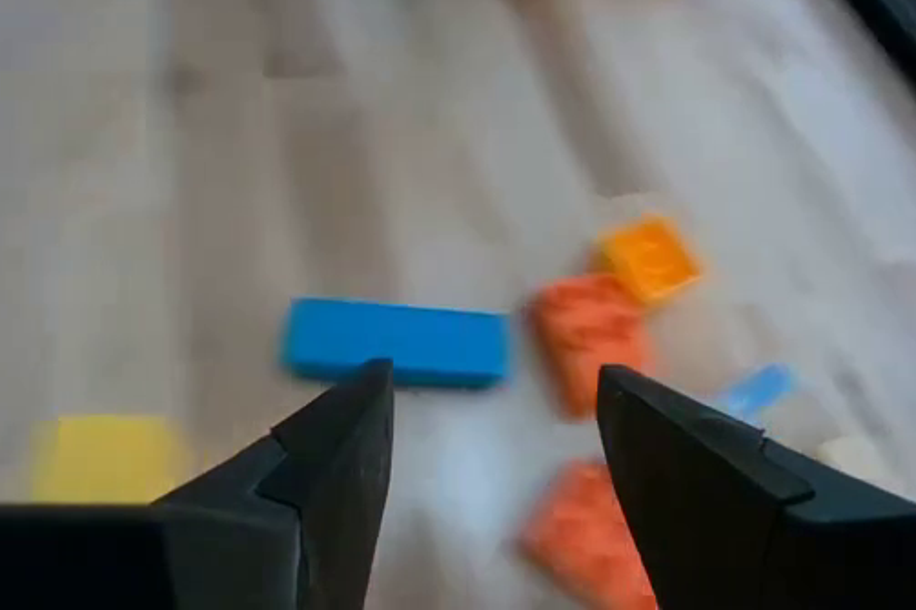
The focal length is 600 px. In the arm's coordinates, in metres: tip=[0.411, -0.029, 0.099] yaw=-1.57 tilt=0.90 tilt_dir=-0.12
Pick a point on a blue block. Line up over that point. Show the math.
Blue block: pixel (443, 345)
Going straight down, the gripper lands at: (432, 496)
Offset right in the picture ≈ 0.001 m
Offset up in the picture ≈ 0.046 m
Picture right, in the arm's axes = (cos(yaw), sin(yaw)) = (cos(-1.57), sin(-1.57)) = (0.001, -1.000)
Picture up, in the arm's axes = (-sin(yaw), cos(yaw)) = (1.000, 0.001)
Move = offset right · picture right + offset up · picture up = 0.001 · (0.001, -1.000) + 0.046 · (1.000, 0.001) = (0.046, -0.001) m
Goal = tip + move = (0.411, -0.029) + (0.046, -0.001) = (0.457, -0.030) m
Distance to move = √(0.046² + (-0.001)²) = 0.046 m
Lined up already (within 0.02 m)? 0.046 ≥ 0.02, so no
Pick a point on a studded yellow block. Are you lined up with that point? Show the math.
Studded yellow block: pixel (111, 456)
Going straight down, the gripper lands at: (432, 496)
Offset right in the picture ≈ -0.090 m
Offset up in the picture ≈ 0.001 m
Picture right, in the arm's axes = (cos(yaw), sin(yaw)) = (cos(-1.57), sin(-1.57)) = (0.001, -1.000)
Picture up, in the arm's axes = (-sin(yaw), cos(yaw)) = (1.000, 0.001)
Move = offset right · picture right + offset up · picture up = -0.090 · (0.001, -1.000) + 0.001 · (1.000, 0.001) = (0.001, 0.090) m
Goal = tip + move = (0.411, -0.029) + (0.001, 0.090) = (0.412, 0.061) m
Distance to move = √(0.001² + 0.090²) = 0.090 m
Lined up (within 0.02 m)? 0.090 ≥ 0.02, so no
